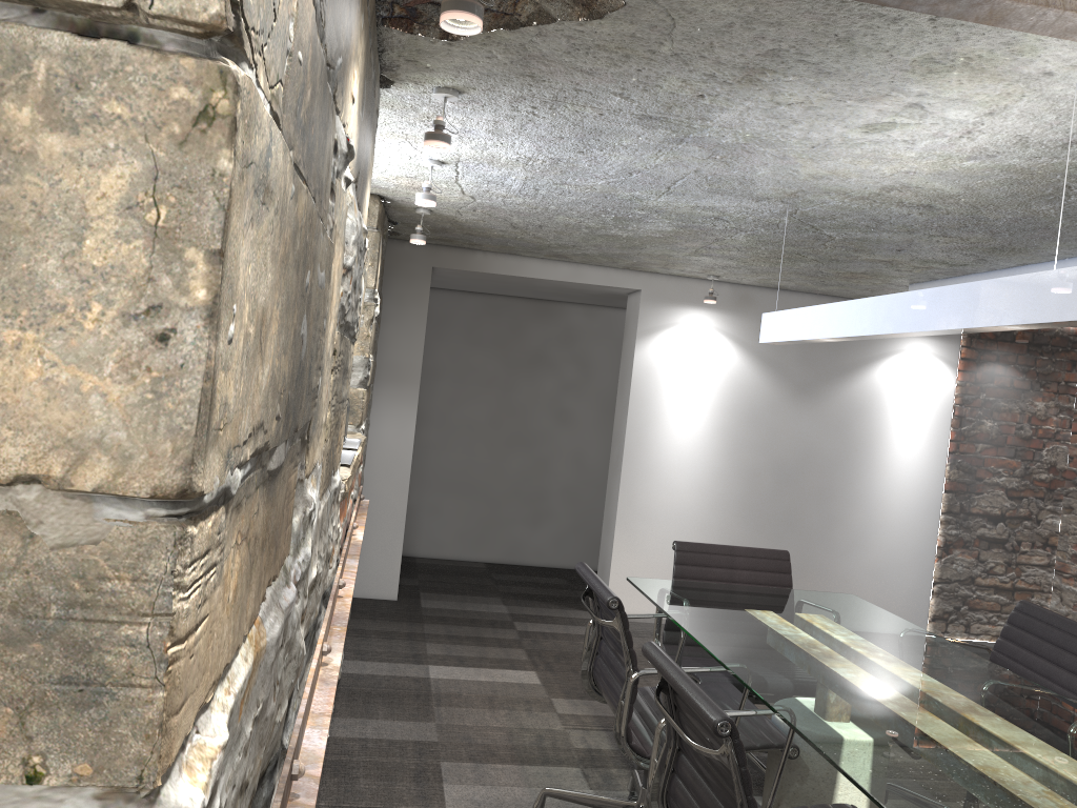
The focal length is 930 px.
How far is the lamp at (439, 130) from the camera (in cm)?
253.0
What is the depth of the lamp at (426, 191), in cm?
339.0
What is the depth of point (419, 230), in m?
4.381
